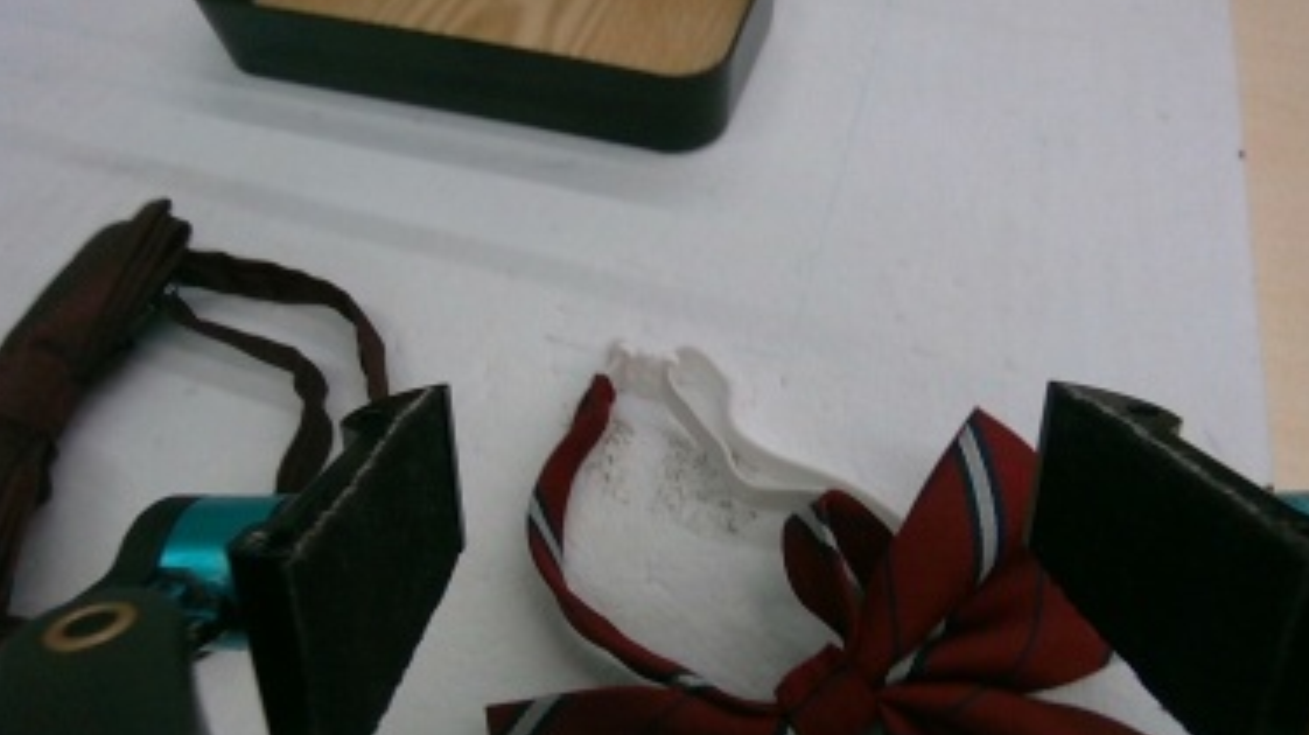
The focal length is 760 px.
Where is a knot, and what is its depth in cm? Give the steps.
Location: (827, 694)
Endpoints: (793, 725), (863, 679)
Size in the image = √((863 - 793)² + (725 - 679)²) = 84 px
Real size ≈ 1.6 cm
Depth = focal length × real size / size in the image = 760 × 1.6 / 84 = 14.5 cm
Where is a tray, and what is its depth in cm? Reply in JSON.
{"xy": [470, 64], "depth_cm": 24.7}
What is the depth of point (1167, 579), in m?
0.076
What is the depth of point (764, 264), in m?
0.227
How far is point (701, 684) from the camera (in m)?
0.148
